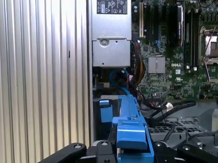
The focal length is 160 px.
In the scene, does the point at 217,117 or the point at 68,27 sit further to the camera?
the point at 68,27

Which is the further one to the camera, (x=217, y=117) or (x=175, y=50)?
(x=175, y=50)

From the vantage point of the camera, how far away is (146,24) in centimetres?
39.8

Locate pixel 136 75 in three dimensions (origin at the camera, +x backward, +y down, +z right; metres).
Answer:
(-0.350, -0.013, 0.061)

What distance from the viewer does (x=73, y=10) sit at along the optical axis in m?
0.425

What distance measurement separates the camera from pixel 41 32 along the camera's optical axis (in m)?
0.425

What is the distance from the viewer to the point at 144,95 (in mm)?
412

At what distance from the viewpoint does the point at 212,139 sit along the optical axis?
1.106 ft

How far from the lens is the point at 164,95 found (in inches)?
16.21

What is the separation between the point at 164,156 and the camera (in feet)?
0.307

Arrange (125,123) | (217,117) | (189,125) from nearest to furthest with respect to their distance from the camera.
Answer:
(125,123), (217,117), (189,125)

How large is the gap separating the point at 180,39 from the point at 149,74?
0.115 metres

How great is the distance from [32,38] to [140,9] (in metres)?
0.289

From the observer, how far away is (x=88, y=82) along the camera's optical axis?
26.4 cm

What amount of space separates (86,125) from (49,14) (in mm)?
314

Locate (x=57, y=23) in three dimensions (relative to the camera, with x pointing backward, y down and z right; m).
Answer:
(-0.425, -0.153, -0.135)

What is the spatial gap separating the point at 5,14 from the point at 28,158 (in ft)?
1.289
